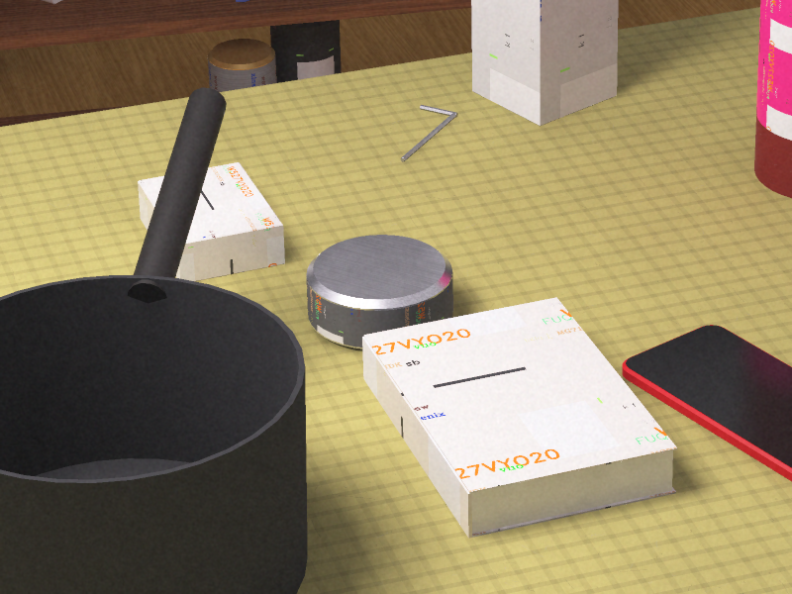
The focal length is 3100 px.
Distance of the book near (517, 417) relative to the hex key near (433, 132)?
approximately 1.3 ft
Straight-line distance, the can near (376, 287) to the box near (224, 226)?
approximately 0.4 ft
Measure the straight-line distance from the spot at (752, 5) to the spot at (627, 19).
approximately 0.6 ft
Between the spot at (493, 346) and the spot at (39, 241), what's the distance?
approximately 1.1 ft
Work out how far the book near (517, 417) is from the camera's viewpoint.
approximately 5.5 ft
